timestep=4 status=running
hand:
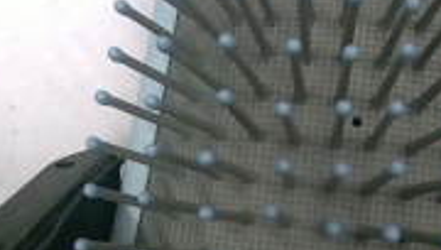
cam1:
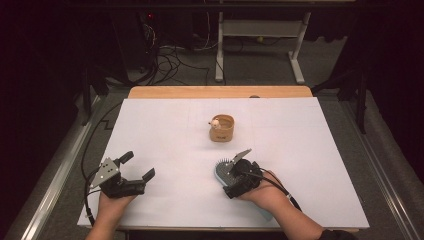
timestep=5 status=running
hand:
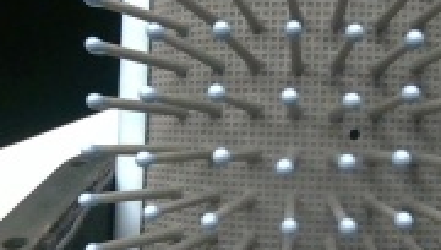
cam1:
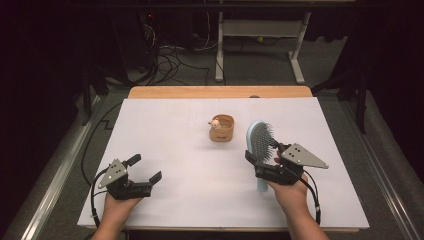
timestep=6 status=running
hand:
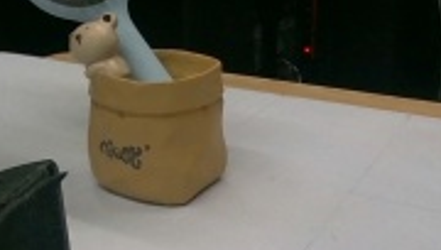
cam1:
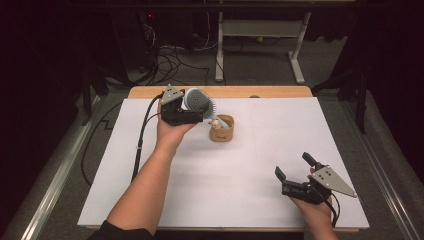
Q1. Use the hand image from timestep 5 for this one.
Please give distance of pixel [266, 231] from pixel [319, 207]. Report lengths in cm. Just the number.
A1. 0.9

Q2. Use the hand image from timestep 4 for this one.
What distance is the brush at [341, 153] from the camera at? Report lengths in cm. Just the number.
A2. 7.5

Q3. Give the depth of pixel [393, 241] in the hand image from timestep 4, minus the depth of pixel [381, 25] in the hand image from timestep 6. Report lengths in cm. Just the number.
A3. -161.6

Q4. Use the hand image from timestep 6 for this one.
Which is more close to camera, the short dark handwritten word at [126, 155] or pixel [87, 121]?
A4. short dark handwritten word at [126, 155]

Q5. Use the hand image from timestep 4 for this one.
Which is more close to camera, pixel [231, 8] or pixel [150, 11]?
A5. pixel [231, 8]

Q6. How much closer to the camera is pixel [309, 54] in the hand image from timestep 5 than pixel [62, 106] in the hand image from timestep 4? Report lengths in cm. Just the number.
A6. 2.8

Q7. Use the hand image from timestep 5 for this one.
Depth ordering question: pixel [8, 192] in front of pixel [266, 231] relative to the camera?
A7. No.

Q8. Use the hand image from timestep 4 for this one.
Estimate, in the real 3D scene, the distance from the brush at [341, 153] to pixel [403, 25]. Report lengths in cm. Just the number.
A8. 1.9

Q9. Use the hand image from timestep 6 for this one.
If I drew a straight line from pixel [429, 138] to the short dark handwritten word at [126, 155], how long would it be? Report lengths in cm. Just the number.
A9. 22.7

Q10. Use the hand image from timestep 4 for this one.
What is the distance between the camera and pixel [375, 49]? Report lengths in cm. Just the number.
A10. 7.8

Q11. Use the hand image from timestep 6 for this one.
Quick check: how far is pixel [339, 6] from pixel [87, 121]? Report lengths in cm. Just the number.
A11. 146.5

